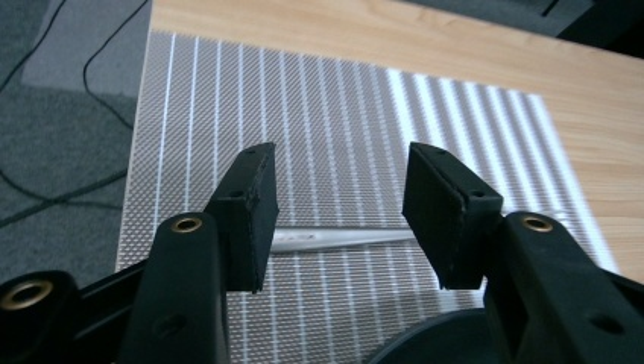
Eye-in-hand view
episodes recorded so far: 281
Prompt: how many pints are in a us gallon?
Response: there are 8 pints in a us gallon.

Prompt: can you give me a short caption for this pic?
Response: gripper over a striped placemat

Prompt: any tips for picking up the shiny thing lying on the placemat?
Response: close the jaws gently around its middle and lift it slowly, since smooth metal can slip.

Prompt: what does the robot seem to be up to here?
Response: it looks like the gripper is reaching for, or has just let go of, a piece of silverware on the table.

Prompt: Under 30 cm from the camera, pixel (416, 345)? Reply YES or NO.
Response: YES

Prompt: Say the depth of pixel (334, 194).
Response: 17.7 cm

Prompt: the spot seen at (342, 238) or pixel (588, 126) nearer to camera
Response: the spot seen at (342, 238)

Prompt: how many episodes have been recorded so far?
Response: 281 episodes

